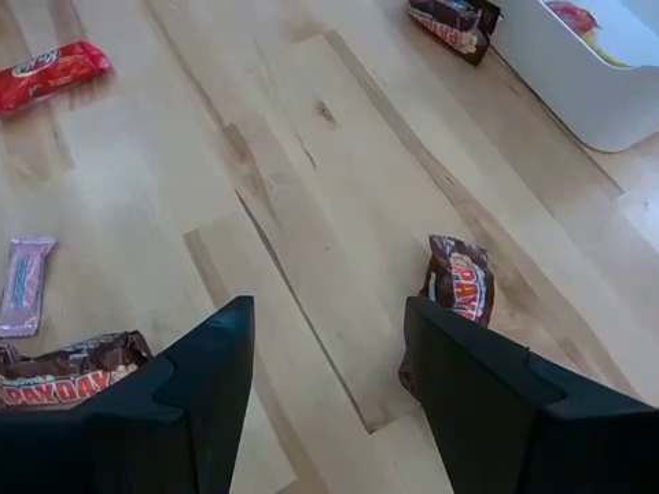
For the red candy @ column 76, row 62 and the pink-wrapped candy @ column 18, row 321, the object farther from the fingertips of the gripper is the red candy.
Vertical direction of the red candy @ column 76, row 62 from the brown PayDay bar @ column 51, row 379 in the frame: up
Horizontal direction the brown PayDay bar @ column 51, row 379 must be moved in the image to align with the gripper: right.
